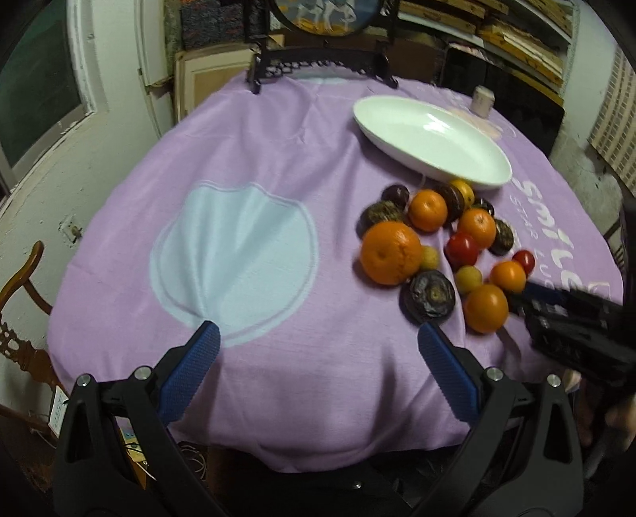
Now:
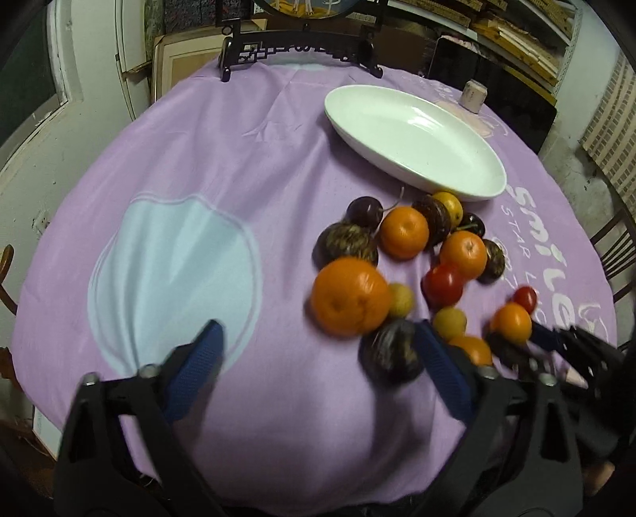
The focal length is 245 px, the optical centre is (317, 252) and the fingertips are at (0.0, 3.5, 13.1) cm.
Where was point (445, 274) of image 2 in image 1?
[463, 239]
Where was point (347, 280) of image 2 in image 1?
[390, 232]
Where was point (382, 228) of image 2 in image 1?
[410, 208]
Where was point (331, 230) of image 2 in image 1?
[370, 208]
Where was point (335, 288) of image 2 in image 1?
[381, 239]
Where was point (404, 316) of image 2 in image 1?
[433, 268]
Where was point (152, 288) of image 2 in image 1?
[220, 254]
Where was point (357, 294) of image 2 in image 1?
[398, 242]
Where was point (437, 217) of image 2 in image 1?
[453, 198]
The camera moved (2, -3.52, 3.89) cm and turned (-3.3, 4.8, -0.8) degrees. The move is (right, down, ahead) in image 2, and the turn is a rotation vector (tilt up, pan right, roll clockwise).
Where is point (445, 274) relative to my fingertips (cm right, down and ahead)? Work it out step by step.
Same point in image 1: (463, 239)
Lens distortion: too large to triangulate
Depth by eye ≈ 15.1 cm
Right of the camera ≈ 8.8 cm
Down from the camera ≈ 1.5 cm
Offset = (right, down, depth) - fingertips = (8.8, 1.5, 15.1) - (0.0, 3.5, 13.1) = (8.8, -2.0, 2.0) cm
If I closed now, would that point be between the fingertips? no
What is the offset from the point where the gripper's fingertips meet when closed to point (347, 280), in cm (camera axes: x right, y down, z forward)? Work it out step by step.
Same point in image 1: (390, 232)
Lens distortion: small
Without the rotation = (390, 232) rotated by (3.3, -4.8, 0.8) degrees = (369, 219)
Disparity in y = 219 - 280 = -61 px
Pixels from centre = 219 - 252 = -33 px
Depth = (focal length × move down - pixels from centre × move ahead) / disparity = (245 × (-3.52) - (-33) × 3.89) / (-61) = (-862.4 - (-128.37)) / (-61) = -734.03 / (-61) = 12.0 cm
Right of the camera = (x - centre x) × depth / focal length = (347 - 317) × 12.0 / 245 = 1.5 cm
Down from the camera = (y - centre y) × depth / focal length = (280 - 252) × 12.0 / 245 = 1.4 cm
Offset = (right, down, depth) - fingertips = (1.5, 1.4, 12.0) - (0.0, 3.5, 13.1) = (1.5, -2.1, -1.1) cm
If I closed now, would that point be between the fingertips? no
